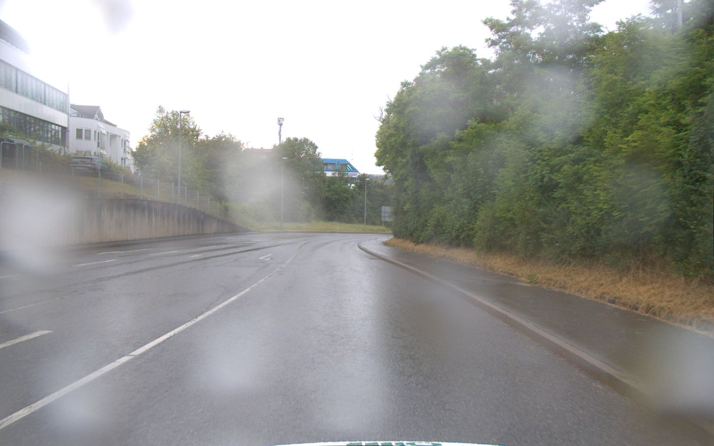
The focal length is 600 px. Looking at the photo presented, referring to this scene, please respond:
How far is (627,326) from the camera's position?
836cm

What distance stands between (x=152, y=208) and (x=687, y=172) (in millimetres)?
30368

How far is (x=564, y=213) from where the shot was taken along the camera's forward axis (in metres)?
15.3

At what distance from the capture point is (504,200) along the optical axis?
1907 centimetres

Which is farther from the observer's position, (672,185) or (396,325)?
(672,185)

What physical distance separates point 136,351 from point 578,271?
1033cm

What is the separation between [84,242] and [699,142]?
24.9 m

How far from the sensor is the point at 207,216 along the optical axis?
4517 centimetres

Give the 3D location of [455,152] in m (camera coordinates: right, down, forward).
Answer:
(4.30, -2.95, 27.89)

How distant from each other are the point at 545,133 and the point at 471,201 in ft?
14.4

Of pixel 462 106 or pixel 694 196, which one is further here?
pixel 462 106

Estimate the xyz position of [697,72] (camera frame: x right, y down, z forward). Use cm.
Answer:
(593, -249, 1066)

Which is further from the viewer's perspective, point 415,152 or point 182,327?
point 415,152

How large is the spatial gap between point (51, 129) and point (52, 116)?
173 centimetres

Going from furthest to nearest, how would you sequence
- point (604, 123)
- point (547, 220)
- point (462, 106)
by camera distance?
1. point (462, 106)
2. point (547, 220)
3. point (604, 123)

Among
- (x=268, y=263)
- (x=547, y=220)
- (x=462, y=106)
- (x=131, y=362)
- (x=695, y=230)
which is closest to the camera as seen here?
(x=131, y=362)

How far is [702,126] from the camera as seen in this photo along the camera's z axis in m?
9.94

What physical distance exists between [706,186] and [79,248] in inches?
920

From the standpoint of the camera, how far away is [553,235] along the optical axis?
15696 mm

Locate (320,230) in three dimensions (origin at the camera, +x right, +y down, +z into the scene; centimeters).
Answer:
(-540, 131, 7650)

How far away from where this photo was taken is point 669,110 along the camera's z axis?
1105 centimetres

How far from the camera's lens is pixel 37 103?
53.8m

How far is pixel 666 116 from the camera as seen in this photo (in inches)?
423
